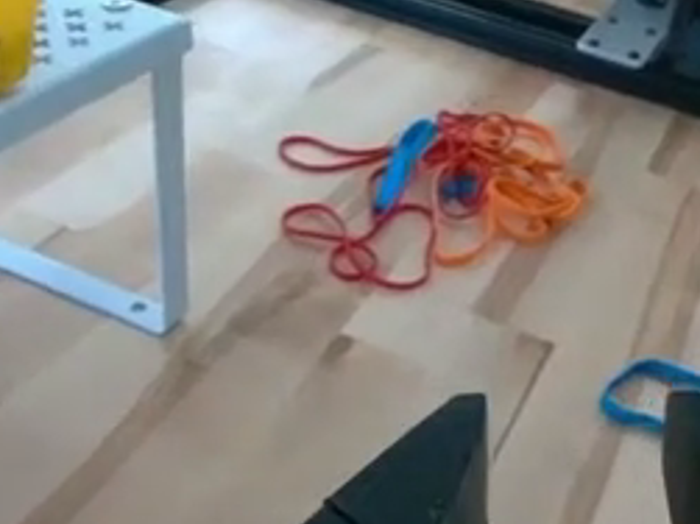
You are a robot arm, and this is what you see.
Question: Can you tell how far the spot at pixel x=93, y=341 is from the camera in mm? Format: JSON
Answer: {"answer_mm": 392}

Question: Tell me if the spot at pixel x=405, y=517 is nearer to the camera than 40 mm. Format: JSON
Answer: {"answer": false}

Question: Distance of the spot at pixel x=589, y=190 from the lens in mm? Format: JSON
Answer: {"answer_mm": 511}

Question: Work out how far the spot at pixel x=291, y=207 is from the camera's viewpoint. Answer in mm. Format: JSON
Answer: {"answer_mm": 474}

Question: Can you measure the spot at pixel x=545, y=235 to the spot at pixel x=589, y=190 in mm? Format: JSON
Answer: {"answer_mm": 60}

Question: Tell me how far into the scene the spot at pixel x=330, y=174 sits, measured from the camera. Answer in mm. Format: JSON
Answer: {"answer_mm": 505}

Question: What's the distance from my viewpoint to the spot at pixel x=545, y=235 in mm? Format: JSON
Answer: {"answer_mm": 471}

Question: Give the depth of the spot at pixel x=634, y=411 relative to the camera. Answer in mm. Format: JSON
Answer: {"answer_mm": 367}

